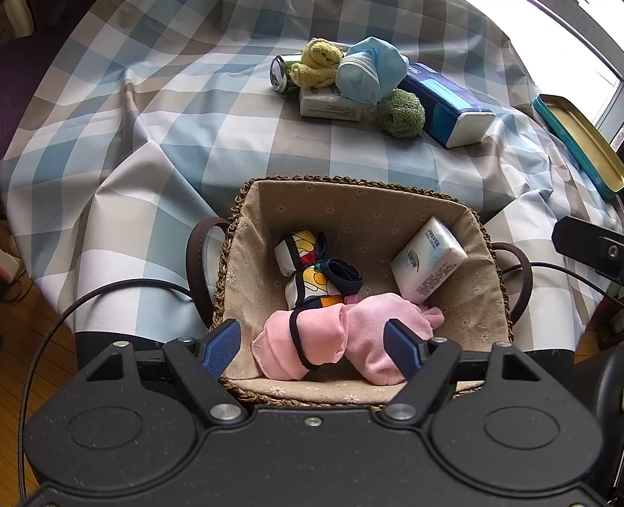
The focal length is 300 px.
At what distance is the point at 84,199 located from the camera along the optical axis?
0.255 meters

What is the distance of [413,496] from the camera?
3.5 centimetres

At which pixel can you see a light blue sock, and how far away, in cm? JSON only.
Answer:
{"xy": [369, 71], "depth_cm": 27.4}

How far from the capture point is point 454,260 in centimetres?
24.9

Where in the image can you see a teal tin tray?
[578,144]

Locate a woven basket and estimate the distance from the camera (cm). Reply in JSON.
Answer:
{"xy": [352, 185], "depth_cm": 26.1}

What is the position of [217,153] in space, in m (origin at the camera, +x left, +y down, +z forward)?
(0.098, -0.104, 0.284)

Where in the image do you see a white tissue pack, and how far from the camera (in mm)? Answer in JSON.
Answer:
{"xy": [429, 260], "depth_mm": 260}

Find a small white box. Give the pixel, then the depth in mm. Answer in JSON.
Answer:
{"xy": [331, 108], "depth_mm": 322}

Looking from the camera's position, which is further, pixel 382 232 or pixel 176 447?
pixel 382 232

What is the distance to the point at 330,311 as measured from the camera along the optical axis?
220mm

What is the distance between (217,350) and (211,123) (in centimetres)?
28.1

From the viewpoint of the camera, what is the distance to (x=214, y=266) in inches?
8.54

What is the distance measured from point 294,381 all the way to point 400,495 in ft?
0.603

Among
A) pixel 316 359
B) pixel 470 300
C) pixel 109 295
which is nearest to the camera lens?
pixel 109 295

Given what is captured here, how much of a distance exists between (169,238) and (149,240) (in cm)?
2.1

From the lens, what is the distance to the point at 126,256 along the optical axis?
192 mm

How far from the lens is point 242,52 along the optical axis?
0.465 metres

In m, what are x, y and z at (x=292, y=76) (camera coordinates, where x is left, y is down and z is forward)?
(0.024, -0.214, 0.314)

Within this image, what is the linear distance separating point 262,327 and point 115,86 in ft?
1.506

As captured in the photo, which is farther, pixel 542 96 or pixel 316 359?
pixel 542 96

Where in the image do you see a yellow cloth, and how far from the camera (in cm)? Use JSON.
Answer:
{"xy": [316, 62], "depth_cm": 30.1}

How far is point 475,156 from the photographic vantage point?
1.130 ft
